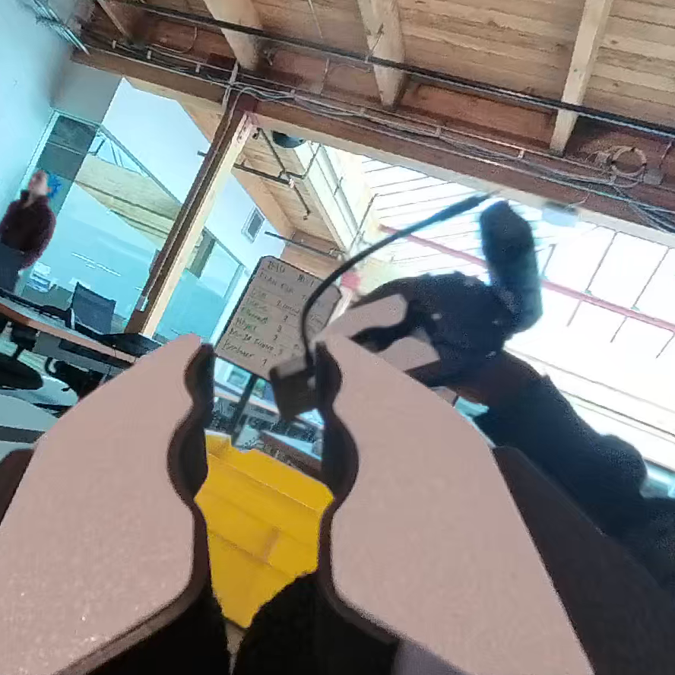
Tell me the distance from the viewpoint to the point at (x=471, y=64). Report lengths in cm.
Its depth is about 444.6 centimeters.
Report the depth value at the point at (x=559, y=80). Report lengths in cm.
The point at (x=559, y=80) sits about 423.4 centimeters away.
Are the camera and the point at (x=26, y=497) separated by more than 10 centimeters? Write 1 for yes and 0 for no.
0
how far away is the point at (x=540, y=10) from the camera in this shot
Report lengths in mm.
Close to 3766 millimeters.
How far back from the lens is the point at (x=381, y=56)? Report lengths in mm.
4258 millimeters from the camera.
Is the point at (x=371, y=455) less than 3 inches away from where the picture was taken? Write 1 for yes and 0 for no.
0
